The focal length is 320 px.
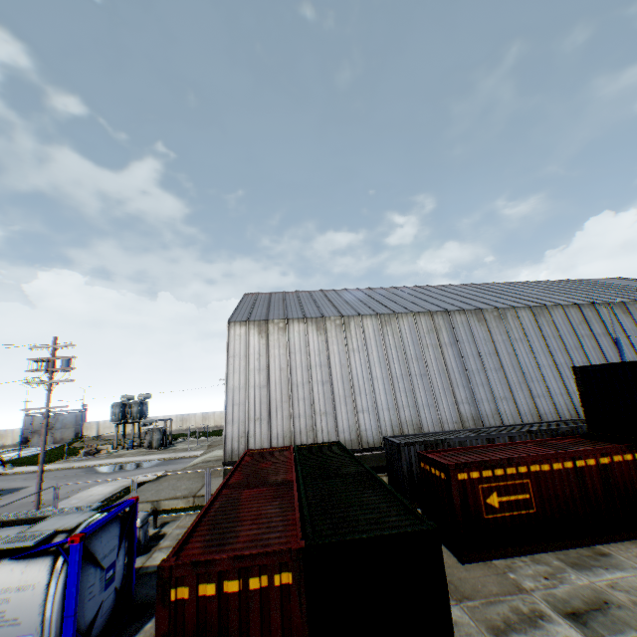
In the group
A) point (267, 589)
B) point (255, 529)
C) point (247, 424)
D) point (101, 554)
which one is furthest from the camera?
point (247, 424)

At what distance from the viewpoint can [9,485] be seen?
2842 centimetres

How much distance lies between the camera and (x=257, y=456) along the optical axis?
15.8 meters

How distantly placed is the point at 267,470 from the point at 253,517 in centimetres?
500

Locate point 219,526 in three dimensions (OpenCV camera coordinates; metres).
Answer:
(-2.31, 4.83, 7.41)

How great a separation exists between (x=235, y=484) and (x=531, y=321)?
25.8 metres

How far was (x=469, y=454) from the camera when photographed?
1274 centimetres

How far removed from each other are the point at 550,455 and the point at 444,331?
14.1 metres

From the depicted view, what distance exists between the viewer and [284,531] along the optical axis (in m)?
6.82

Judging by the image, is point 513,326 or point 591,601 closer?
point 591,601

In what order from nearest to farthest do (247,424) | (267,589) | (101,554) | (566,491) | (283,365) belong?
(267,589) → (101,554) → (566,491) → (247,424) → (283,365)

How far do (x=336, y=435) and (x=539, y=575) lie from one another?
494 inches

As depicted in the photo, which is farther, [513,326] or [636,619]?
[513,326]

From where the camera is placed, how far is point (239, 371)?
22266 mm

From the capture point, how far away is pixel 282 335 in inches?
934

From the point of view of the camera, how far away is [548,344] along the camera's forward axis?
82.3 feet

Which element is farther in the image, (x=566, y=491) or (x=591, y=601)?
(x=566, y=491)

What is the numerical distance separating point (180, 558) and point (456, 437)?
1421 cm

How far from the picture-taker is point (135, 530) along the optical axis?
31.7 ft

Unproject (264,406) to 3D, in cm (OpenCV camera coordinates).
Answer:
(-364, 590, 2134)

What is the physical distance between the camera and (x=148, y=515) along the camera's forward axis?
1370 centimetres

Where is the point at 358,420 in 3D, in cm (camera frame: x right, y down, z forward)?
(271, 686, 2141)

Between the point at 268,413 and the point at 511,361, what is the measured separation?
18480mm
